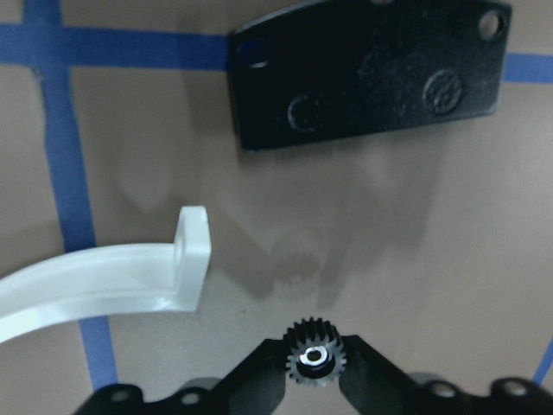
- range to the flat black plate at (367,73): 120 mm
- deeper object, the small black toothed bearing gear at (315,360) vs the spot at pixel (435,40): the small black toothed bearing gear at (315,360)
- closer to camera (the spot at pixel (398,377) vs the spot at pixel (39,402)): the spot at pixel (398,377)
